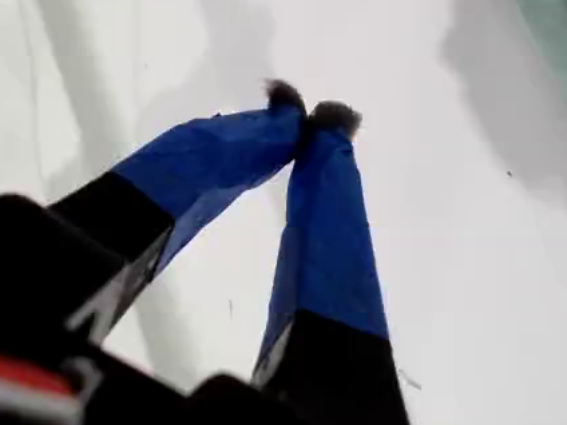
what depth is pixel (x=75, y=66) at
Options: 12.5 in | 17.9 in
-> 17.9 in
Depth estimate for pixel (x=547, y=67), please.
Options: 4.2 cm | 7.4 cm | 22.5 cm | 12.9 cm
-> 22.5 cm
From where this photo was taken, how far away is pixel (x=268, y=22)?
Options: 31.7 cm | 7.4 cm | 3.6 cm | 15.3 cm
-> 31.7 cm
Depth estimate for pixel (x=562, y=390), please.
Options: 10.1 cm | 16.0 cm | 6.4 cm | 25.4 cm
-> 25.4 cm
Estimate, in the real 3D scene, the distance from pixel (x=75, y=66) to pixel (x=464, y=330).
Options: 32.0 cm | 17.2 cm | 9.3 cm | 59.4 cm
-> 32.0 cm
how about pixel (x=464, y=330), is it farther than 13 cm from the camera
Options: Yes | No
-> Yes
